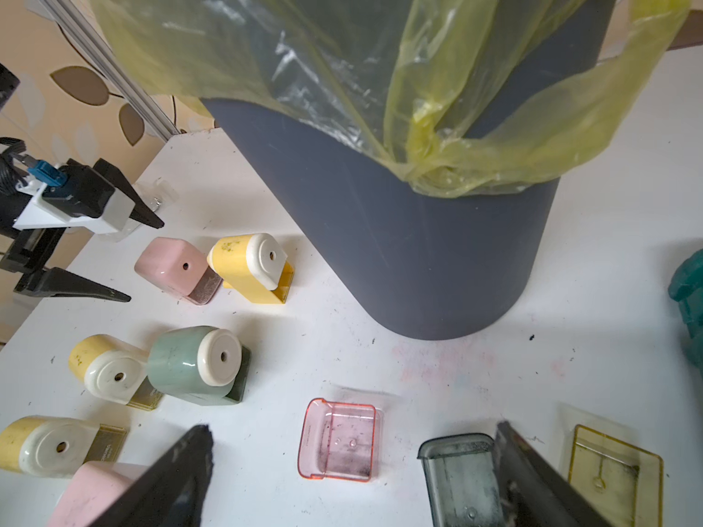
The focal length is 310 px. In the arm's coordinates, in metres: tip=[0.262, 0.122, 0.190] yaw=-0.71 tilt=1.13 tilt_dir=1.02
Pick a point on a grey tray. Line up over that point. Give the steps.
Grey tray: pixel (458, 488)
Spot straight below the gripper: (434, 490)
Gap right in the picture: about 0.017 m
Gap up in the picture: about 0.000 m
Picture right, in the arm's axes = (cos(yaw), sin(yaw)) = (cos(-0.71), sin(-0.71)) = (0.758, -0.652)
Picture up, in the arm's axes = (-sin(yaw), cos(yaw)) = (0.652, 0.758)
Move = gap right * picture right + gap up * picture up = 0.017 * (0.758, -0.652) + 0.000 * (0.652, 0.758) = (0.013, -0.011) m
Target = tip + move = (0.262, 0.122) + (0.013, -0.011) = (0.275, 0.111) m
Distance to move = sqrt(0.013^2 + (-0.011)^2) = 0.017 m
Already lined up (within 0.02 m)? 0.017 < 0.02, so yes
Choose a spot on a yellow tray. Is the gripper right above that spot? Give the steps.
Yellow tray: pixel (615, 473)
Spot straight below the gripper: (434, 490)
Gap right in the picture: about 0.120 m
Gap up in the picture: about 0.006 m
Picture right, in the arm's axes = (cos(yaw), sin(yaw)) = (cos(-0.71), sin(-0.71)) = (0.758, -0.652)
Picture up, in the arm's axes = (-sin(yaw), cos(yaw)) = (0.652, 0.758)
Move = gap right * picture right + gap up * picture up = 0.120 * (0.758, -0.652) + 0.006 * (0.652, 0.758) = (0.095, -0.074) m
Target = tip + move = (0.262, 0.122) + (0.095, -0.074) = (0.357, 0.048) m
Distance to move = sqrt(0.095^2 + (-0.074)^2) = 0.120 m
Lined up (within 0.02 m)? 0.120 >= 0.02, so no
